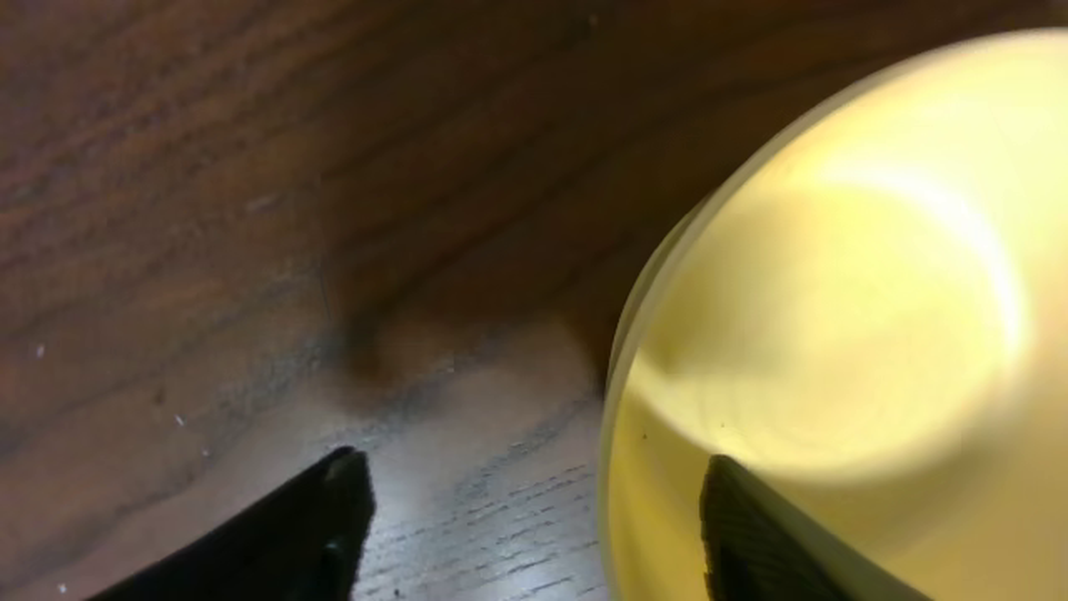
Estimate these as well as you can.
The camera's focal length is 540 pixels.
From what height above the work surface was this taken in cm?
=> 11.5 cm.
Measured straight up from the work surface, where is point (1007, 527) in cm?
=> 1.9 cm.
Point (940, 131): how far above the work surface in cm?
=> 1.5 cm.
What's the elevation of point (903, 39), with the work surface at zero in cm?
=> 0.0 cm.
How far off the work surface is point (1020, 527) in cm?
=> 2.0 cm.
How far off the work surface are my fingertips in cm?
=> 2.8 cm.
